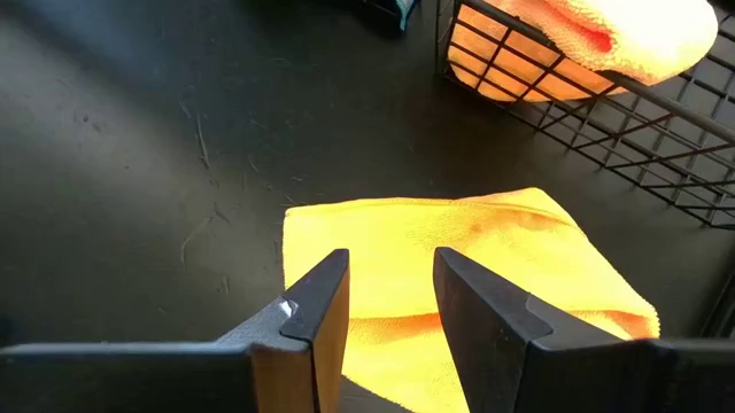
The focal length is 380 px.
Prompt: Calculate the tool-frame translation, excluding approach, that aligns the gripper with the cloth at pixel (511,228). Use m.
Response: The gripper should go 0.089 m right and 0.050 m down.

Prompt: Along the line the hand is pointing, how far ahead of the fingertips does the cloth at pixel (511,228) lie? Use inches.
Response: 5.5 in.

